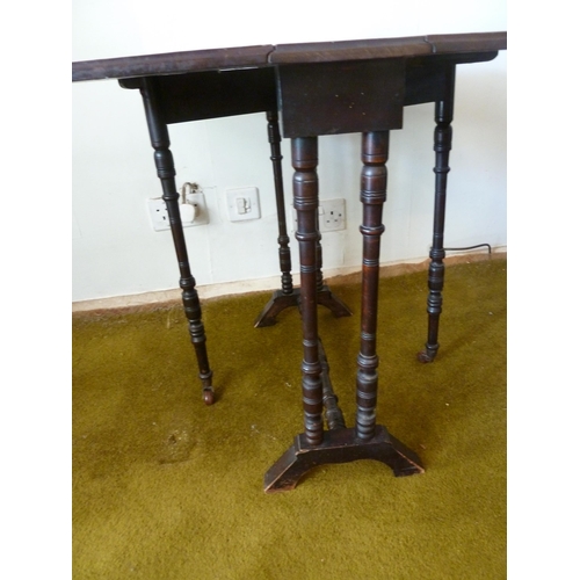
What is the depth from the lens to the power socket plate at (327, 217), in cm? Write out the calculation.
Edges: (293, 220), (346, 213)
True span across the view ≈ 15.8 cm
Apparent span = √((346 − 293)² + (220 − 213)²) = 53 px
Focal length ≈ 460 px
Distance = focal length × true span / apparent span = 460 × 15.8 / 53 = 137.1 cm
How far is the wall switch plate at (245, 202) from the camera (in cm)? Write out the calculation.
Edges: (243, 187), (243, 221)
True span across the view ≈ 9.8 cm
Apparent span = 221 − 187 = 34 px
Distance = focal length × true span / apparent span = 460 × 9.8 / 34 = 132.6 cm
